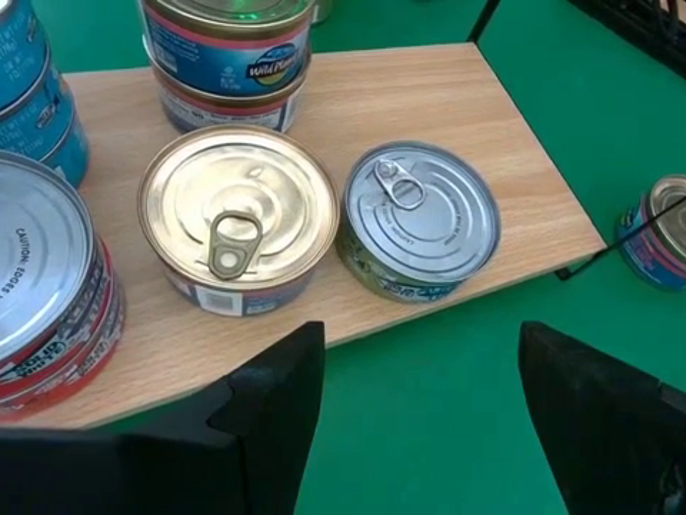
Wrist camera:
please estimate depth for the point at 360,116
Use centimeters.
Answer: 30.5 centimeters
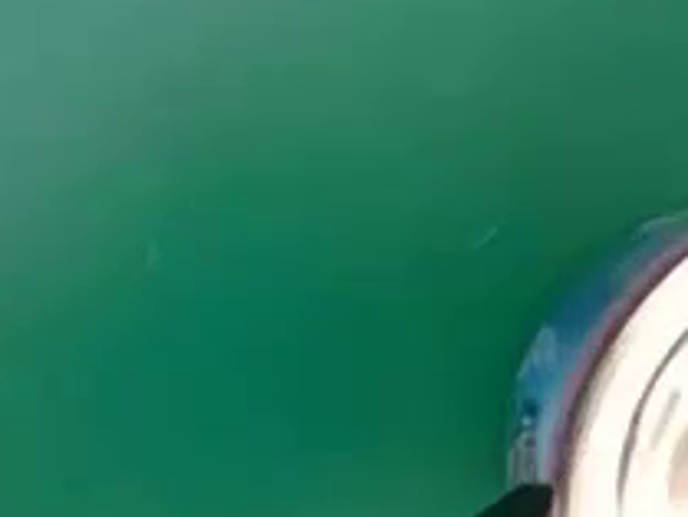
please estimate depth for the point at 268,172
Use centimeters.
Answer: 16.6 centimeters
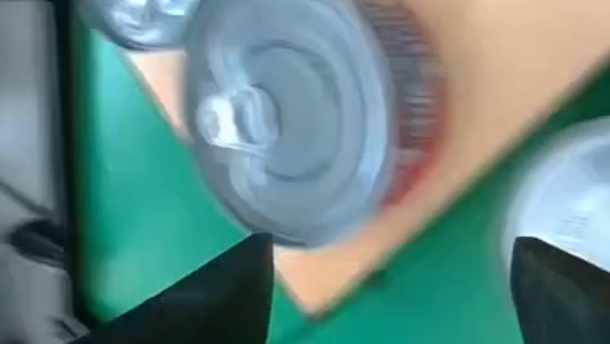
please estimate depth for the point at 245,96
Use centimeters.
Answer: 17.2 centimeters
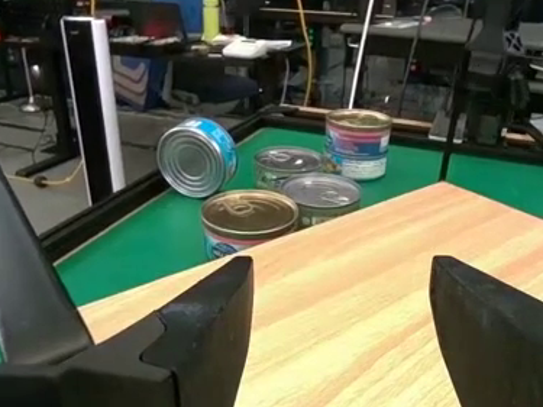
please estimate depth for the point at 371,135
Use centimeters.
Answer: 57.0 centimeters
